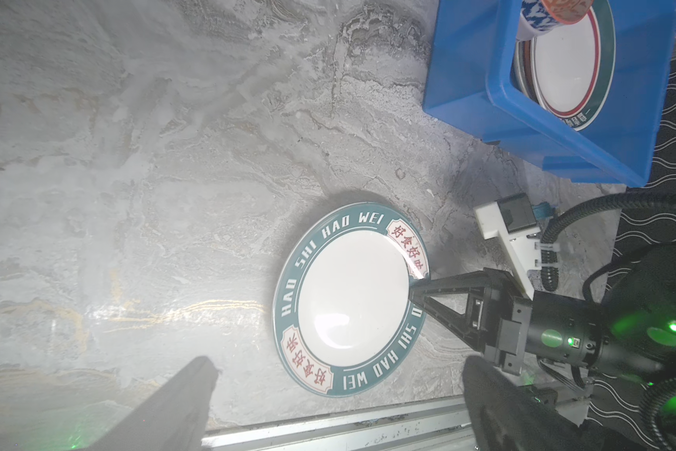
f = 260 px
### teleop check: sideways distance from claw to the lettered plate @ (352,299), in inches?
right 0.6

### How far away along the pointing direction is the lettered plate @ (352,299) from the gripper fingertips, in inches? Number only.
5.6

